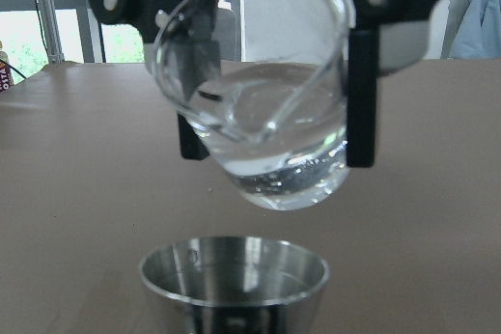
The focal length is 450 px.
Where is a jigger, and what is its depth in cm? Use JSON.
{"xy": [247, 293], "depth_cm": 13.2}
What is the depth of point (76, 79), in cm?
107.4
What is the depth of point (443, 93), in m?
0.850
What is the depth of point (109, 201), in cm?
53.5
